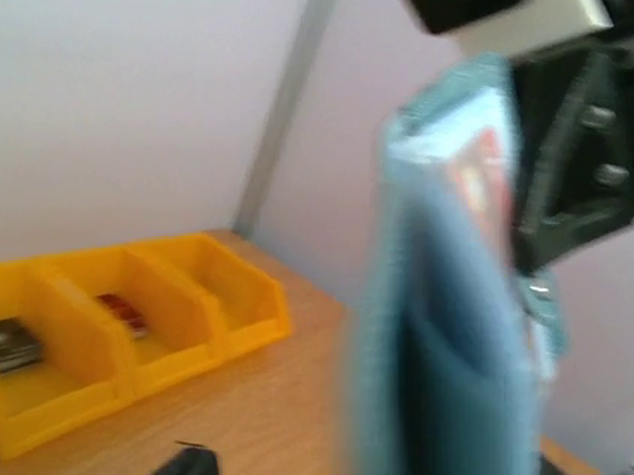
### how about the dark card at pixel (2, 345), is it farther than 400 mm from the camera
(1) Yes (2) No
1

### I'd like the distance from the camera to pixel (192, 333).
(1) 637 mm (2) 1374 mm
1

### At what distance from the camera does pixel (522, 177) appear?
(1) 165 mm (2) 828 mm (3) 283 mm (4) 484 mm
1

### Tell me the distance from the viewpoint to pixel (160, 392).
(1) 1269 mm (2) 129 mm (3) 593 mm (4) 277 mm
3

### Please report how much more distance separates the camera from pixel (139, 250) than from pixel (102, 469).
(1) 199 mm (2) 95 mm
1

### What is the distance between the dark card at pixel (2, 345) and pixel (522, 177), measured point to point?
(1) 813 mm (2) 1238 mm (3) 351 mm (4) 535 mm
4

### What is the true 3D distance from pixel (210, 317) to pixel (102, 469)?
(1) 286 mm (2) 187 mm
2

